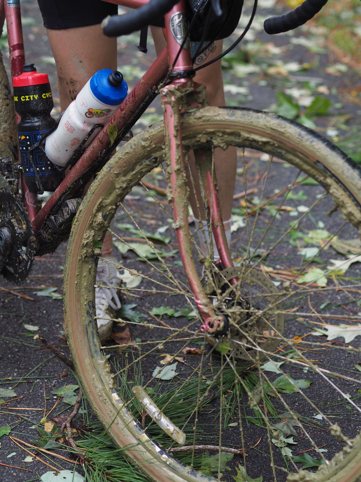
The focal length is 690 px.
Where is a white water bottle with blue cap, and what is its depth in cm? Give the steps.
Position in the image: (86, 113)
Opposite edges: (49, 159), (120, 72)
Size in pixels = √((120 - 49)² + (159 - 72)²) = 112 px
True size ≈ 19.1 cm
Depth = focal length × true size / size in pixels = 690 × 19.1 / 112 = 117.7 cm
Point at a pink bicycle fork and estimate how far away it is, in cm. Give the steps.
Position in the image: (182, 207)
Opposite edges: (170, 85), (214, 330)
Size in pixels = √((214 - 170)² + (330 - 85)²) = 249 px
True size ≈ 37.9 cm
Depth = focal length × true size / size in pixels = 690 × 37.9 / 249 = 105.0 cm
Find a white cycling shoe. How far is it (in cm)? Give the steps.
Position in the image: (107, 296)
Opposite edges: (103, 343), (110, 256)
Size in pixels = √((110 - 103)² + (343 - 256)²) = 87 px
True size ≈ 18.6 cm
Depth = focal length × true size / size in pixels = 690 × 18.6 / 87 = 147.5 cm
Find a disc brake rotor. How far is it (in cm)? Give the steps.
Position in the image: (248, 315)
Opposite edges: (248, 269), (251, 358)
Size in pixels = √((251 - 248)² + (358 - 269)²) = 89 px
True size ≈ 15.0 cm
Depth = focal length × true size / size in pixels = 690 × 15.0 / 89 = 116.3 cm
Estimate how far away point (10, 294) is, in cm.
159.8
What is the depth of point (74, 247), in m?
1.165
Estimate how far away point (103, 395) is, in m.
1.148
